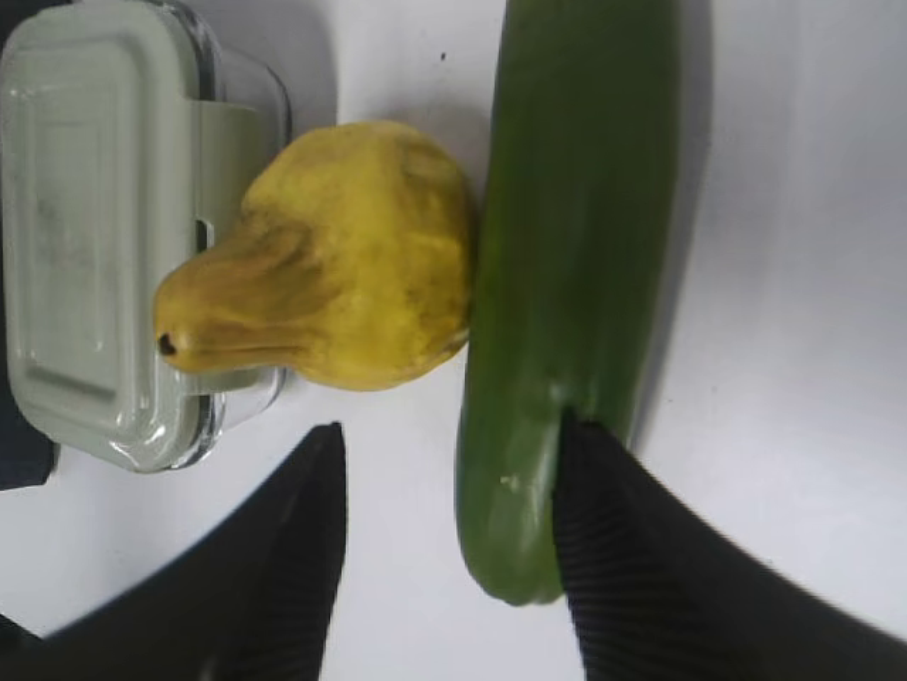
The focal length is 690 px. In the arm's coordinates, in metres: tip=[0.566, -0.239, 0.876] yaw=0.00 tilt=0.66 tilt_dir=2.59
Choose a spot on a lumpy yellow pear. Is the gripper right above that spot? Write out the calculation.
Lumpy yellow pear: at (337, 277)
Spot straight below the gripper: (549, 412)
Error right in the picture: about -0.046 m
Error up in the picture: about 0.030 m
Picture right, in the arm's axes = (cos(yaw), sin(yaw)) = (cos(0.00), sin(0.00)) = (1.000, 0.000)
Picture up, in the arm's axes = (-sin(yaw), cos(yaw)) = (0.000, 1.000)
Move = error right * picture right + error up * picture up = -0.046 * (1.000, 0.000) + 0.030 * (0.000, 1.000) = (-0.046, 0.030) m
New position = tip + move = (0.566, -0.239) + (-0.046, 0.030) = (0.520, -0.209) m
Distance to move = sqrt((-0.046)^2 + 0.030^2) = 0.055 m
Lined up (within 0.02 m)? 0.055 >= 0.02, so no
